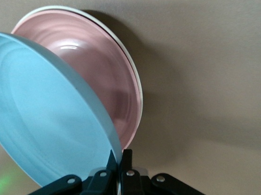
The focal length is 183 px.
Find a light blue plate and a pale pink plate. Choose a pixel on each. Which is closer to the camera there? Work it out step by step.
Light blue plate: pixel (43, 110), depth ~ 18.2 cm
Pale pink plate: pixel (99, 68), depth ~ 21.2 cm
Comparison: 18.2 < 21.2
Closer: light blue plate
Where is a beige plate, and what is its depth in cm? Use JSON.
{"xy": [139, 89], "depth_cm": 19.4}
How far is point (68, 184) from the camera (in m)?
0.10
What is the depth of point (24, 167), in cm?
21.7
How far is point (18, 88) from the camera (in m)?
0.18
